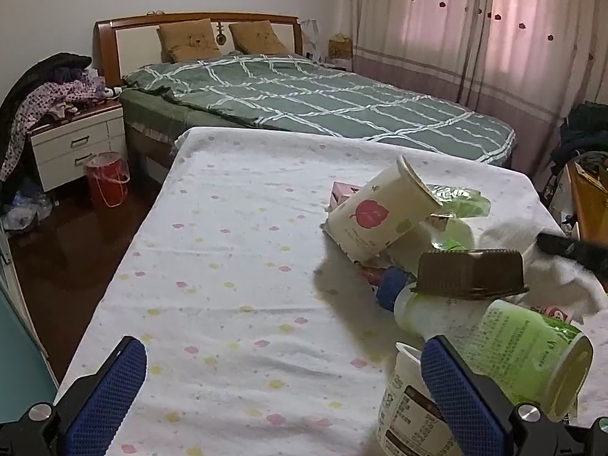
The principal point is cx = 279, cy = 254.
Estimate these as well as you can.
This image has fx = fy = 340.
(1) Give me the signed offset of the paper cup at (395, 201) from the camera along each of the axes x forward, y left, z up, in metres.
Solution: (0.245, -0.090, 0.037)
